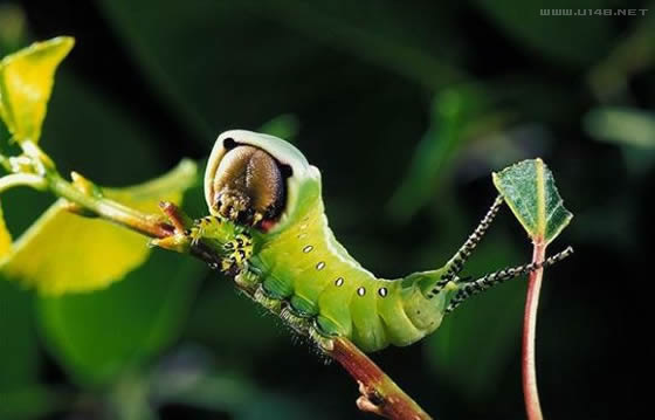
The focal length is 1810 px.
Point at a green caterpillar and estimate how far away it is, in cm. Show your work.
Position in the image: (312, 256)
Endpoints: (207, 190), (439, 319)
Size in pixels = sqrt((439 - 207)^2 + (319 - 190)^2) = 265 px
Physical size ≈ 4.2 cm
Distance from the camera = focal length * physical size / size in pixels = 1810 * 4.2 / 265 = 28.7 cm
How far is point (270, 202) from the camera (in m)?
0.279
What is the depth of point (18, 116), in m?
0.304
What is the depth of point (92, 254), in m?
0.353
